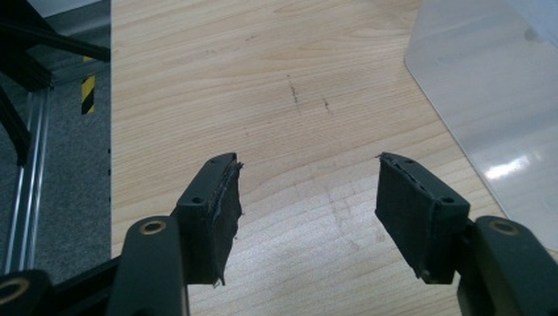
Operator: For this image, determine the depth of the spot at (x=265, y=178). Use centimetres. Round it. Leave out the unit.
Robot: 20
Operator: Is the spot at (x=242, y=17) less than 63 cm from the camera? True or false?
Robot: True
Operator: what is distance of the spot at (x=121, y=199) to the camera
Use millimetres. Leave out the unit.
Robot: 201
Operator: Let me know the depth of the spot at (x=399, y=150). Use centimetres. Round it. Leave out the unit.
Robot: 19
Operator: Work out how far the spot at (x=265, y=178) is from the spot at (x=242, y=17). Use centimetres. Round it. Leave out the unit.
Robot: 17
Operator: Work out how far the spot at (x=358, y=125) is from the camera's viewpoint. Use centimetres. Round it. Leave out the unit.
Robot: 20
